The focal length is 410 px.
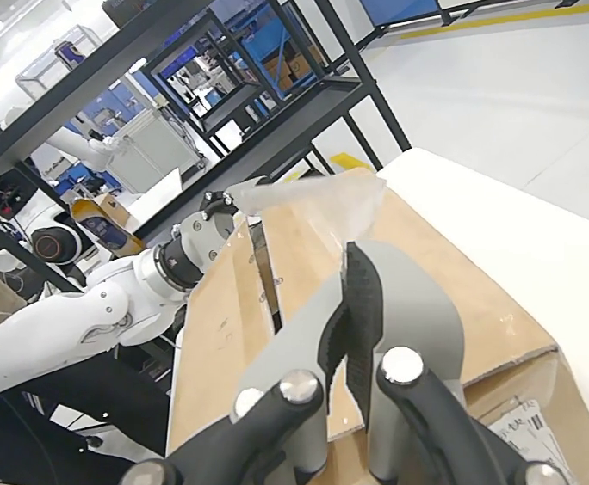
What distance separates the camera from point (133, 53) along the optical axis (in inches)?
33.57

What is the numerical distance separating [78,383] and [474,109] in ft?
6.30

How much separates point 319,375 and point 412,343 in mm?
22

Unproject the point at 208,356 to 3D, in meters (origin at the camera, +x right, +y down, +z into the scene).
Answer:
(-0.064, 0.089, 0.325)

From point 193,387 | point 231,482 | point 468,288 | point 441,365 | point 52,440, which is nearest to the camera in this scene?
point 231,482

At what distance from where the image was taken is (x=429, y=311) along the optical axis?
0.303ft

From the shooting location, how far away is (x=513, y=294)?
1.226 feet

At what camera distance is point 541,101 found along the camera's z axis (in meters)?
1.63

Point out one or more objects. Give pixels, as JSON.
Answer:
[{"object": "rack", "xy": [167, 56]}]

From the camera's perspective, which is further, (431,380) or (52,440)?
(52,440)

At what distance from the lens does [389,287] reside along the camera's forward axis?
9.6cm

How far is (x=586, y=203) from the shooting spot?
3.673 ft

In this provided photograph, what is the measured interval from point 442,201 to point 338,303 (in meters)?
0.50

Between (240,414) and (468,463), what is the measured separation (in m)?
0.04

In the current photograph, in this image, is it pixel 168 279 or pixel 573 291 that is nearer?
pixel 573 291

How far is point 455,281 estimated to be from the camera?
21.4cm

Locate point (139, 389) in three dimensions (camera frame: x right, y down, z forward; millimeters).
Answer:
(-387, 375, 1100)

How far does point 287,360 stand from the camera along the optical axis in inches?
3.67
